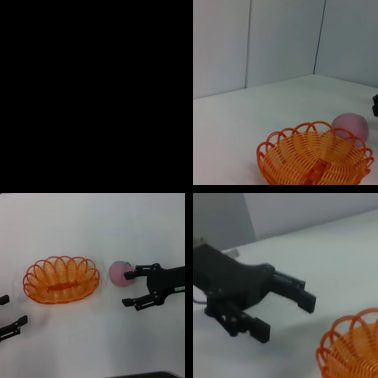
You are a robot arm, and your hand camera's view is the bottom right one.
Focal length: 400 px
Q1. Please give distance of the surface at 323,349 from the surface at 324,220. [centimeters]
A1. 54.9 centimeters

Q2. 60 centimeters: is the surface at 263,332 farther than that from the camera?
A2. No

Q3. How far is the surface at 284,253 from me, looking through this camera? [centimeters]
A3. 73.9 centimeters

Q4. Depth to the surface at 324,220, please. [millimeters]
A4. 865 millimeters

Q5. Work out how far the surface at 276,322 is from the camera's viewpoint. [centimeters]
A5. 50.3 centimeters

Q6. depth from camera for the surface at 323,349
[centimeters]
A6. 35.4 centimeters

